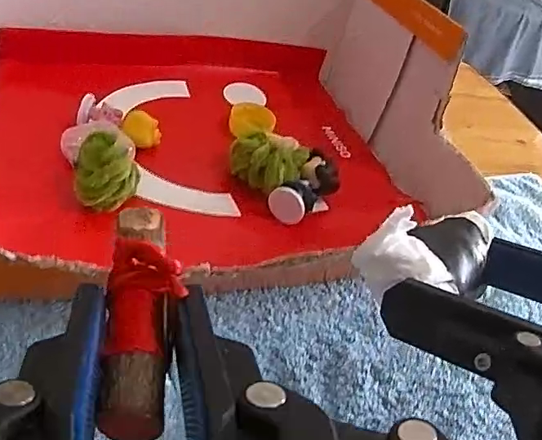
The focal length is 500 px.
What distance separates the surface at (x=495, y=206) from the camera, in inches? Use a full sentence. The surface at (x=495, y=206) is at a depth of 10.2 inches.
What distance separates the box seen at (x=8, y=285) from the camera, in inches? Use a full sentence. The box seen at (x=8, y=285) is at a depth of 6.8 inches.
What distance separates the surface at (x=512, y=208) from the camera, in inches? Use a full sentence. The surface at (x=512, y=208) is at a depth of 14.5 inches.
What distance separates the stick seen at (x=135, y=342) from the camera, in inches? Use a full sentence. The stick seen at (x=135, y=342) is at a depth of 4.0 inches.
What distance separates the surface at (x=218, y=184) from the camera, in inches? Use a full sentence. The surface at (x=218, y=184) is at a depth of 11.1 inches.
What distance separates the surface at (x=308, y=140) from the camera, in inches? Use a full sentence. The surface at (x=308, y=140) is at a depth of 13.4 inches.
